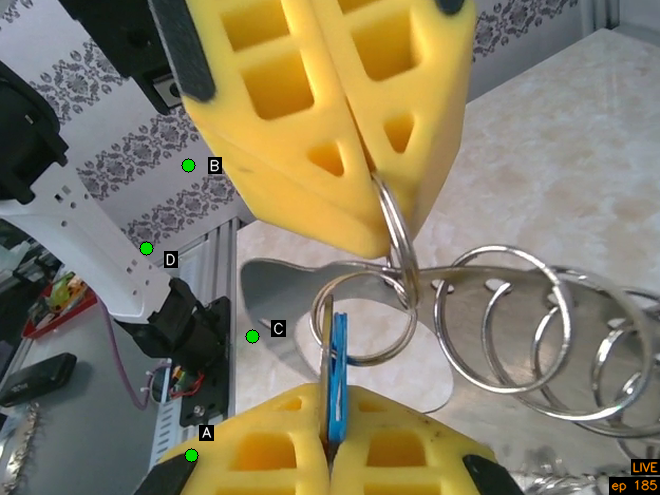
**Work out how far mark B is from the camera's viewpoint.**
74.7 cm

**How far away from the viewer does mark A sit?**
6.3 cm

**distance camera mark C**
58.1 cm

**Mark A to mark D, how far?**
85.3 cm

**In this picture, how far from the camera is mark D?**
83.9 cm

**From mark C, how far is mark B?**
35.1 cm

